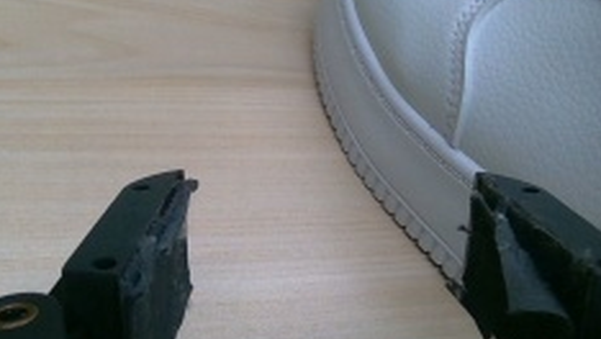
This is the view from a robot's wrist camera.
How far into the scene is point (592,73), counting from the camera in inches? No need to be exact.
Along the camera's viewing axis, point (592,73) is 5 inches out.
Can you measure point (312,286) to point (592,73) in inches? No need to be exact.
The vector from point (312,286) to point (592,73) has a length of 3 inches.
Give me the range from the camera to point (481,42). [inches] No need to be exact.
The estimated depth of point (481,42) from the camera is 6 inches.
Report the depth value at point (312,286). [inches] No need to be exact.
Point (312,286) is at a depth of 6 inches.
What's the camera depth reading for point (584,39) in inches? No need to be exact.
The distance from the camera to point (584,39) comes out to 5 inches.
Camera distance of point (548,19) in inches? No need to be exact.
From the viewpoint of this photo, point (548,19) is 5 inches away.
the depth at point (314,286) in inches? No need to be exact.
Point (314,286) is at a depth of 6 inches.
